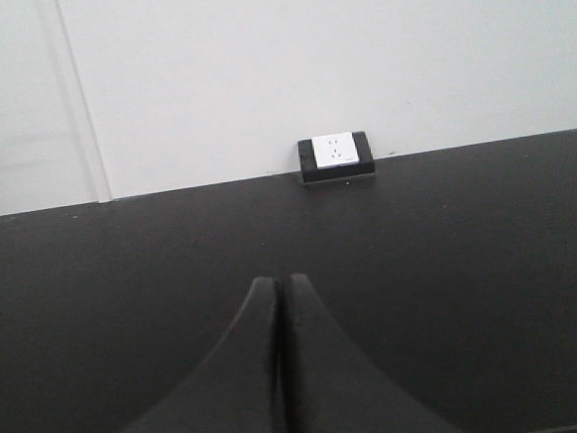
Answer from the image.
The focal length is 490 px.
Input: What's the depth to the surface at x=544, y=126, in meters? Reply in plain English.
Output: The z-distance from the camera to the surface at x=544, y=126 is 1.048 metres.
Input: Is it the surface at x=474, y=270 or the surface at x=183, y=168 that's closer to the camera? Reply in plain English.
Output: Comparing the surface at x=474, y=270 with the surface at x=183, y=168, the nearer to the camera is the surface at x=474, y=270.
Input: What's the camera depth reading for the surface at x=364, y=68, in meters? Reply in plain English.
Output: The distance between the lens and the surface at x=364, y=68 is 0.974 metres.
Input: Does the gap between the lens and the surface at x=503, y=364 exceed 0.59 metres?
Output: No
